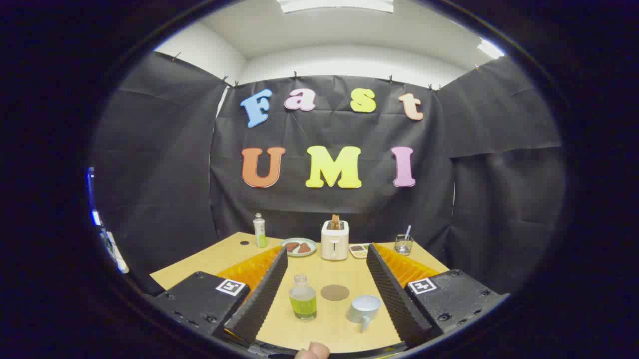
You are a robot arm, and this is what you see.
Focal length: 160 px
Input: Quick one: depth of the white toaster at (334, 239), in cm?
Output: Maybe 66.2 centimeters.
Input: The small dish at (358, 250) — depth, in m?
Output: The depth is 0.735 meters.
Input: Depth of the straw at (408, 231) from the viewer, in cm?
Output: Around 73.0 centimeters.
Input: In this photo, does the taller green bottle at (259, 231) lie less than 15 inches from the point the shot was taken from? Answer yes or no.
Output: No.
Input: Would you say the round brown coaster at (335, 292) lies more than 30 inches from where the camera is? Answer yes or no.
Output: No.
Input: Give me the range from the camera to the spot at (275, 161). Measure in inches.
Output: About 39.8 inches.
